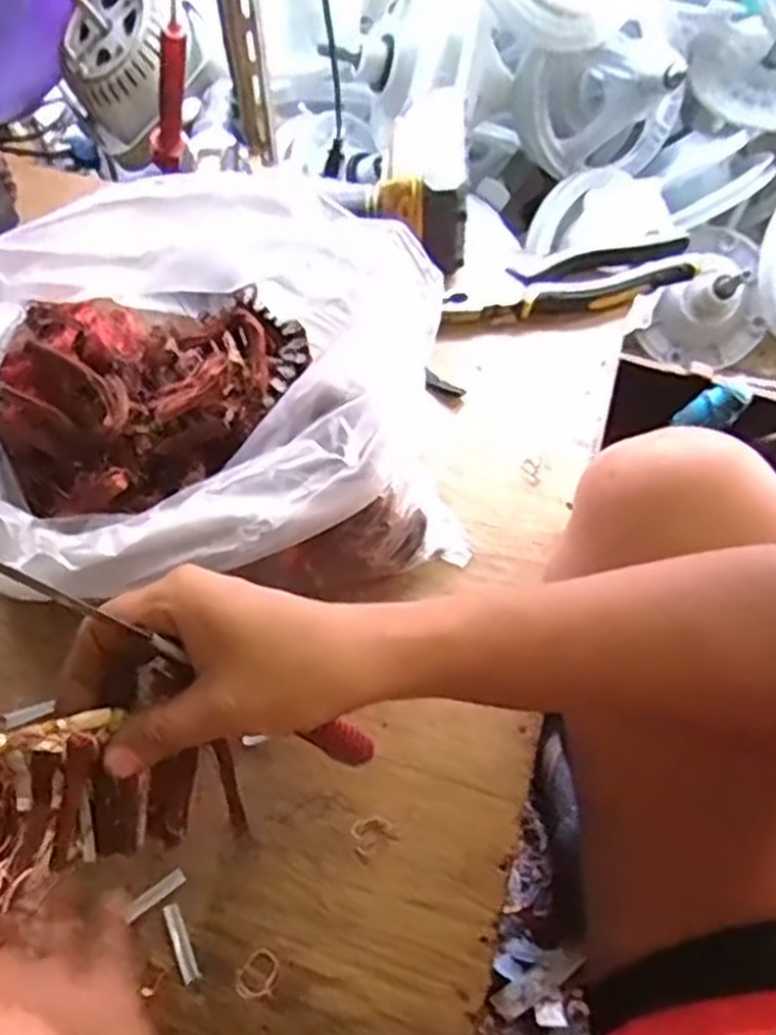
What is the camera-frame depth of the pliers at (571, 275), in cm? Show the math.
Opposite edges: (443, 307), (699, 264)
Physical size across the view ≈ 18.9 cm
Apparent size = √((699 − 443)² + (307 − 264)²) = 260 px
Focal length ≈ 780 px
Distance from the camera = focal length × physical size ÷ apparent size = 780 × 18.9 ÷ 260 = 56.7 cm
